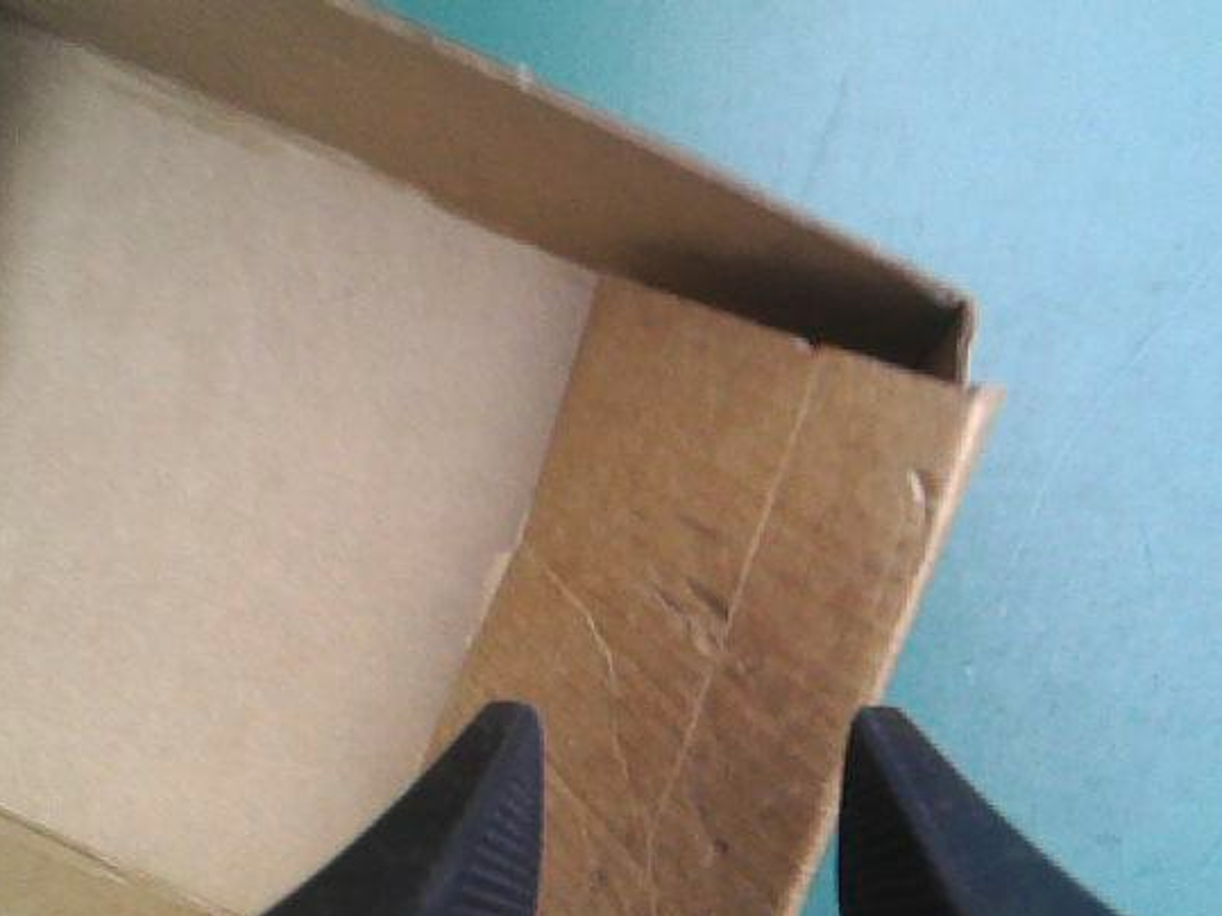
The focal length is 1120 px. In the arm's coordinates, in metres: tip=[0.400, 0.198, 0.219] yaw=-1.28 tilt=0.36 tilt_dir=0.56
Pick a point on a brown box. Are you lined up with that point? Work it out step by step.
Brown box: pixel (300, 270)
Spot straight below the gripper: (741, 621)
Error right in the image: about -0.103 m
Error up in the image: about 0.079 m
Image right, in the arm's axes = (cos(yaw), sin(yaw)) = (cos(-1.28), sin(-1.28)) = (0.287, -0.958)
Image up, in the arm's axes = (-sin(yaw), cos(yaw)) = (0.958, 0.287)
Move = error right * image right + error up * image up = -0.103 * (0.287, -0.958) + 0.079 * (0.958, 0.287) = (0.046, 0.121) m
Target = tip + move = (0.400, 0.198) + (0.046, 0.121) = (0.446, 0.319) m
Distance to move = sqrt(0.046^2 + 0.121^2) = 0.129 m
Lined up (within 0.02 m)? 0.129 >= 0.02, so no
